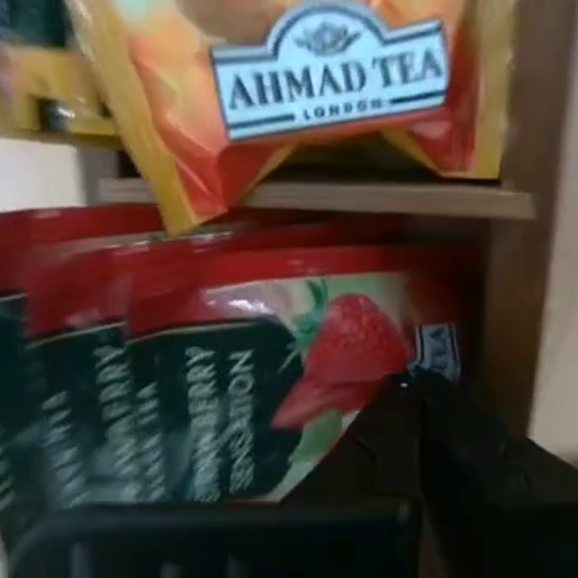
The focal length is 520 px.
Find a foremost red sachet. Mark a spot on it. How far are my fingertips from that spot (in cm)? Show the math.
Where the fingertips would meet: at (407, 385), depth ≈ 11.0 cm
Foremost red sachet: at (275, 331), depth ≈ 9.9 cm
Forward = object depth − fingertip depth = 9.9 − 11.0 = -1.1 cm
Right of the fingertips ≈ -2.6 cm
Down from the fingertips ≈ -1.2 cm
Total distance = √(forward² + right² + down²) = √((-1.1)² + (-2.6)² + (-1.2)²) = 3.1 cm
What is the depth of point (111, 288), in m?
0.09
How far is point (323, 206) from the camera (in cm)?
8.9
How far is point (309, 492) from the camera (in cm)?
5.9
